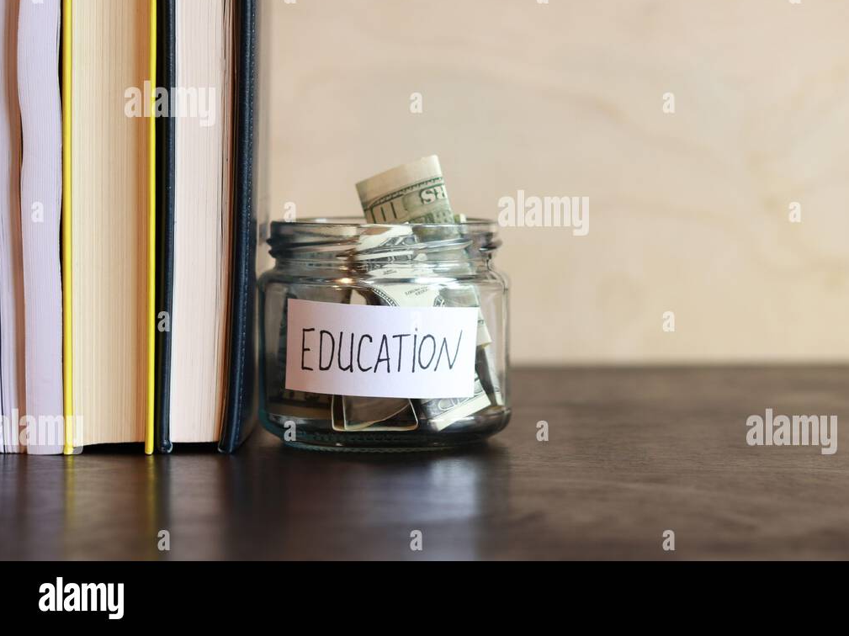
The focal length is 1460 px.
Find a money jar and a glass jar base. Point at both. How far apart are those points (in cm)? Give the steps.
Money jar: at (383, 335), depth ≈ 46.9 cm
Glass jar base: at (390, 438), depth ≈ 48.1 cm
Gap in the image plane ≈ 3.5 cm
Depth gap = 48.1 - 46.9 = 1.2 cm
Straight-line distance = sqrt(gap in the image plane^2 + depth gap^2) = sqrt(3.5^2 + 1.2^2) = 3.7 cm
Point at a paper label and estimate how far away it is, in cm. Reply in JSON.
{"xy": [379, 349], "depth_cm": 46.8}
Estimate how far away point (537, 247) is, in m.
0.686
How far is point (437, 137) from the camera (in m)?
0.676
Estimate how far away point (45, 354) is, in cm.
46.9
